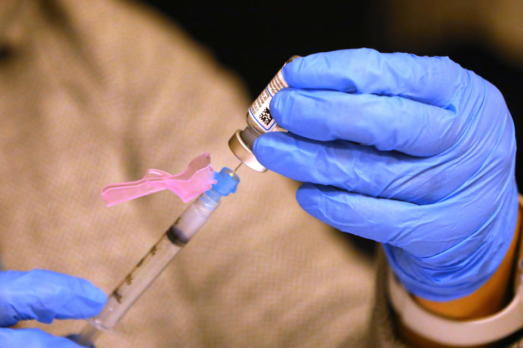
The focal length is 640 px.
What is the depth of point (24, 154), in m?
0.228
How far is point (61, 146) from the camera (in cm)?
23.2
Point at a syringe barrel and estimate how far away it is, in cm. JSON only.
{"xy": [150, 266], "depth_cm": 21.1}
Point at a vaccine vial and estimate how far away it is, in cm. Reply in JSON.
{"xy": [258, 123], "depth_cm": 18.8}
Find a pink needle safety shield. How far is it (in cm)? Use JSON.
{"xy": [164, 181], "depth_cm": 20.0}
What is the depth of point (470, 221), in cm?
19.0
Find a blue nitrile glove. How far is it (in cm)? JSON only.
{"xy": [401, 162], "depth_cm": 18.2}
